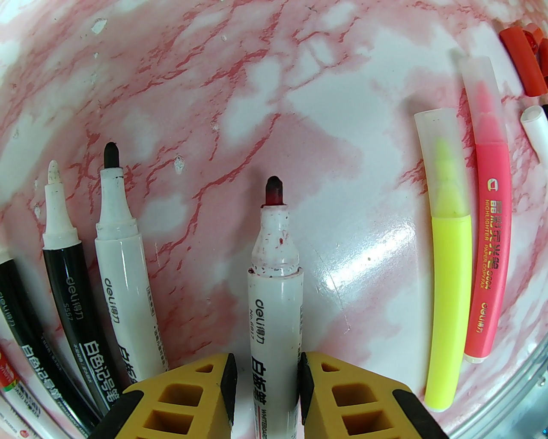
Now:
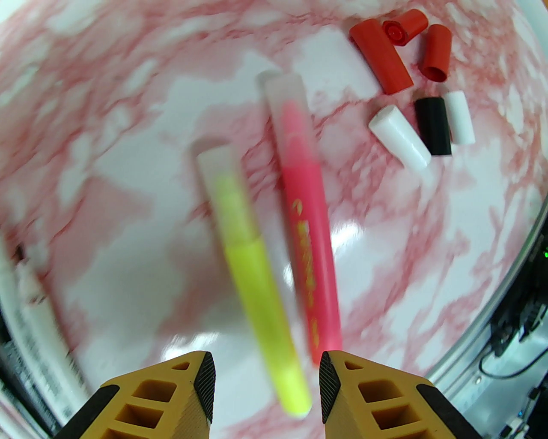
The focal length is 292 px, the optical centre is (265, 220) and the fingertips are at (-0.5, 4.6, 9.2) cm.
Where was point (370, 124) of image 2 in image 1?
[522, 119]
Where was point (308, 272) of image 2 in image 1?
[488, 254]
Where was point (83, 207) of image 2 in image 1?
[265, 150]
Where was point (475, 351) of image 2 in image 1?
[545, 355]
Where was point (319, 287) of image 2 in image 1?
[497, 270]
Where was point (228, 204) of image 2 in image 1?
[447, 171]
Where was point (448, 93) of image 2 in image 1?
out of view
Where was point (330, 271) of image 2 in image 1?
[507, 255]
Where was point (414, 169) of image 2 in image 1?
[545, 168]
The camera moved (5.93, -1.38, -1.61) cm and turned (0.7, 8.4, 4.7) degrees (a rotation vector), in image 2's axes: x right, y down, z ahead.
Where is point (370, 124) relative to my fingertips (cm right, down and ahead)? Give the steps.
Match in image 1: (522, 119)
Lens distortion: too large to triangulate
Estimated depth ≈ 12.1 cm
Right of the camera ≈ 4.8 cm
Down from the camera ≈ -4.4 cm
Offset = (right, down, depth) − fingertips = (4.8, -4.4, 12.1) − (-0.5, 4.6, 9.2) = (5.3, -9.0, 2.9) cm
Would closing now pinch that exact spot? no
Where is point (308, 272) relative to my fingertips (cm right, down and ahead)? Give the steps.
Match in image 1: (488, 254)
Lens distortion: too large to triangulate
Estimated depth ≈ 11.4 cm
Right of the camera = (x − centre x) × depth / focal length = (308 − 265) × 11.4 / 292 = 1.7 cm
Down from the camera = (y − centre y) × depth / focal length = (272 − 220) × 11.4 / 292 = 2.0 cm
Offset = (right, down, depth) − fingertips = (1.7, 2.0, 11.4) − (-0.5, 4.6, 9.2) = (2.2, -2.6, 2.2) cm
Would closing now pinch that exact spot? no
